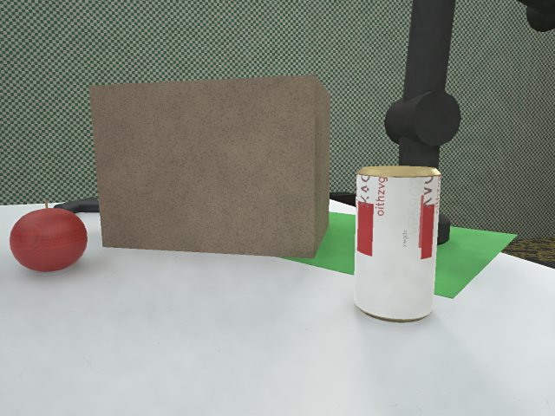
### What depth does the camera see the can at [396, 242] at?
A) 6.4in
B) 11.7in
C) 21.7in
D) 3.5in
B

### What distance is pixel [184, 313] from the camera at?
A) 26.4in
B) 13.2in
B

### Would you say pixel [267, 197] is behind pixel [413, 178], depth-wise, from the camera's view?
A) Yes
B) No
A

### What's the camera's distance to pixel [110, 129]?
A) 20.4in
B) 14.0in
A

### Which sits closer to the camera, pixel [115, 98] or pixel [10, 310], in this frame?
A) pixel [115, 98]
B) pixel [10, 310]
B

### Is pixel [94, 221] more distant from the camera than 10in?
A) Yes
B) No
A

